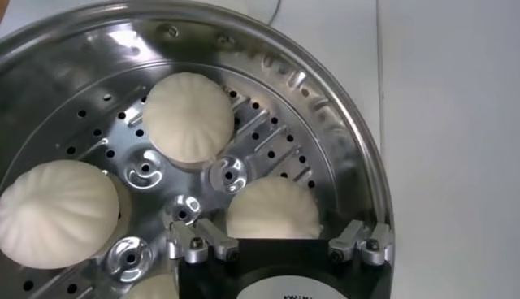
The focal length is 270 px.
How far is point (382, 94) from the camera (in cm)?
45.7
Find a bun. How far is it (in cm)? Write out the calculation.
Position in the image: (272, 209)
Opposite edges: (229, 207), (317, 207)
Size in pixels = 317 - 229 = 88 px
Physical size ≈ 6.8 cm
Depth = focal length × physical size / size in pixels = 270 × 6.8 / 88 = 20.9 cm
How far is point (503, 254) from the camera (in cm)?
41.8
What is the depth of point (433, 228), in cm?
41.1
